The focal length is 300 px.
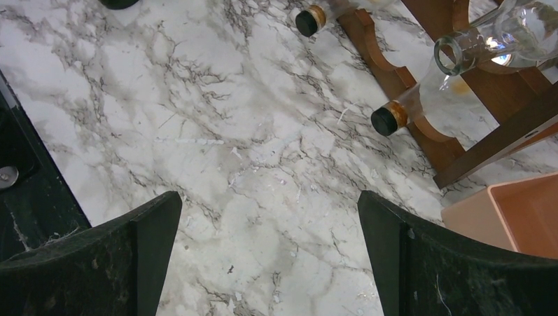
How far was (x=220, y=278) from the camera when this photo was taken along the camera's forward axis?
305 millimetres

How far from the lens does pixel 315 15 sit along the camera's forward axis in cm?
34.1

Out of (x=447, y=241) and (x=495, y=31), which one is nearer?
(x=447, y=241)

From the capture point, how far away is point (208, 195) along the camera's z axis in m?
0.337

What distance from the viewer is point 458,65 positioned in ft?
0.684

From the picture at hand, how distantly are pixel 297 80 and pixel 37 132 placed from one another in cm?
33.9

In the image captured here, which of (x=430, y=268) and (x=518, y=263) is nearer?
(x=518, y=263)

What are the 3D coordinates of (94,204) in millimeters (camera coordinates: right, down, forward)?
(-210, 52, 344)

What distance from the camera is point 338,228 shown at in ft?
1.031

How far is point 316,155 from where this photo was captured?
34.5 cm

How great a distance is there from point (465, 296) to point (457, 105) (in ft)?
1.150

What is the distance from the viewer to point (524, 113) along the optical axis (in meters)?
0.193

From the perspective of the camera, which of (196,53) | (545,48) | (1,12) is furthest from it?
(1,12)

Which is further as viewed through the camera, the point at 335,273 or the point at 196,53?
the point at 196,53

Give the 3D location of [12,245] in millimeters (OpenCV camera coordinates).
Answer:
(-291, 96, 330)

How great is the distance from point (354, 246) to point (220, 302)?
0.144 metres

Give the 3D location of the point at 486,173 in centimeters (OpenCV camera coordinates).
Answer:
(22.4, 1.7, 32.4)

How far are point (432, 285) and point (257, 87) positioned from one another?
1.105ft

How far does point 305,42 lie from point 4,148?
40.4 cm

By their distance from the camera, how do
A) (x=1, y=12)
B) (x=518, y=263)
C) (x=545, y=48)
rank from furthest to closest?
1. (x=1, y=12)
2. (x=545, y=48)
3. (x=518, y=263)

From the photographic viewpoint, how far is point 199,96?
38.7 cm

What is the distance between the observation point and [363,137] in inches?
13.76

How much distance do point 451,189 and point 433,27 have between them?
0.169m
